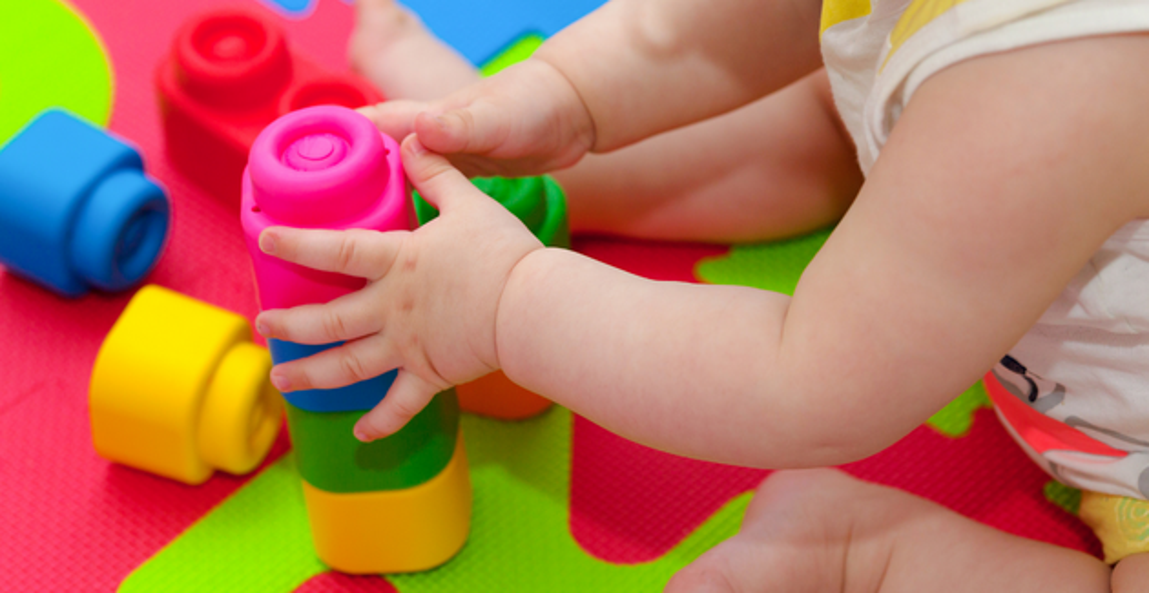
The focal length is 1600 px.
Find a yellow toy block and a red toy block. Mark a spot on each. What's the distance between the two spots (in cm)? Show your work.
Yellow toy block: at (183, 389), depth ≈ 51.4 cm
Red toy block: at (238, 93), depth ≈ 58.0 cm
Difference in the image plane ≈ 10.3 cm
Depth difference = 58.0 - 51.4 = 6.6 cm
Distance = √(difference in the image plane² + depth difference²) = √(10.3² + 6.6²) = 12.2 cm
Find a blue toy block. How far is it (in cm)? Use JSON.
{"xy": [331, 396], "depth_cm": 47.5}
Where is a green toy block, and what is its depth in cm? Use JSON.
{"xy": [374, 457], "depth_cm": 48.9}
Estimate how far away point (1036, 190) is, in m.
0.392
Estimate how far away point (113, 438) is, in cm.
52.9
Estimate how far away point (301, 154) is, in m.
0.446
